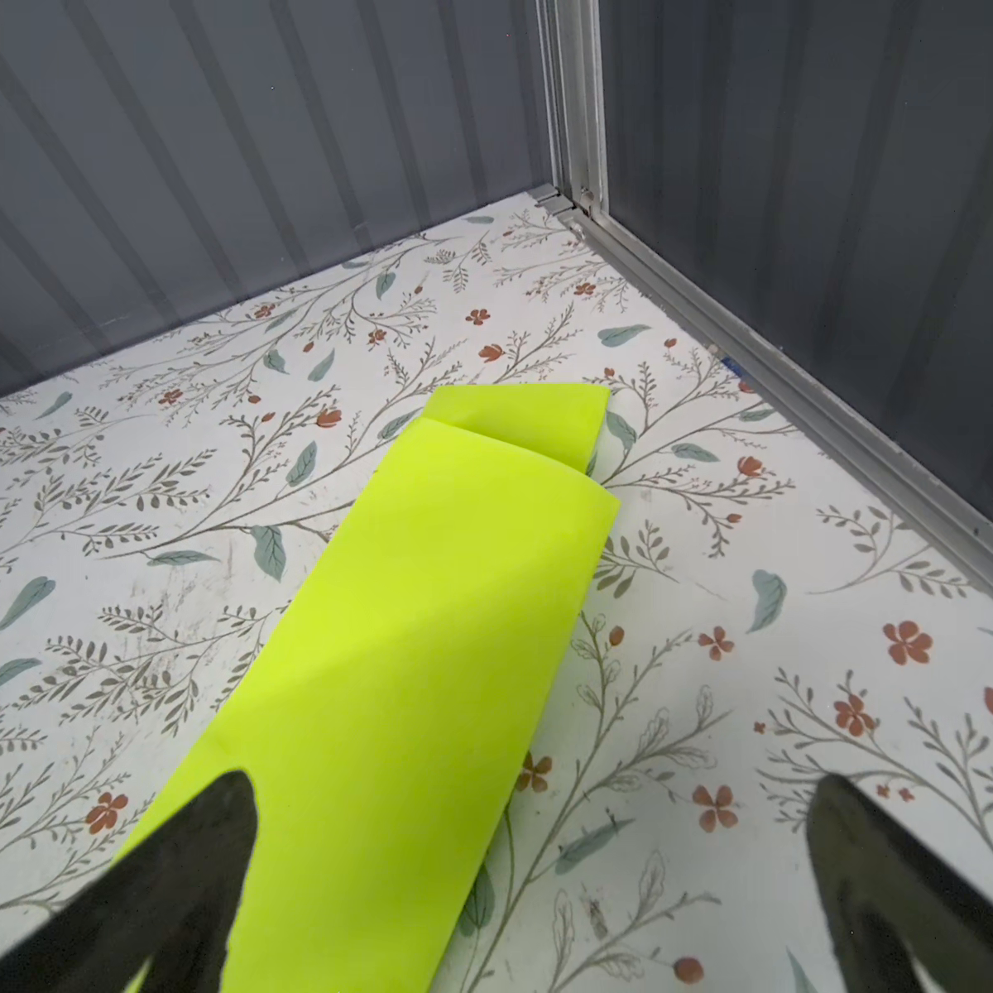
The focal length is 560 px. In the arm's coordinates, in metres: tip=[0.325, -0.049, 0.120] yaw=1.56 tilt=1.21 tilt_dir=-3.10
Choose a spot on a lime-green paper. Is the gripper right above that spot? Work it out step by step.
Lime-green paper: pixel (375, 721)
Spot straight below the gripper: (587, 913)
Offset right in the image ~ -0.075 m
Offset up in the image ~ 0.053 m
Image right, in the arm's axes = (cos(yaw), sin(yaw)) = (cos(1.56), sin(1.56)) = (0.011, 1.000)
Image up, in the arm's axes = (-sin(yaw), cos(yaw)) = (-1.000, 0.011)
Move = offset right * image right + offset up * image up = -0.075 * (0.011, 1.000) + 0.053 * (-1.000, 0.011) = (-0.054, -0.074) m
Goal = tip + move = (0.325, -0.049) + (-0.054, -0.074) = (0.271, -0.123) m
Length of the move = sqrt((-0.054)**2 + (-0.074)**2) = 0.092 m
Lined up (within 0.02 m)? 0.092 >= 0.02, so no
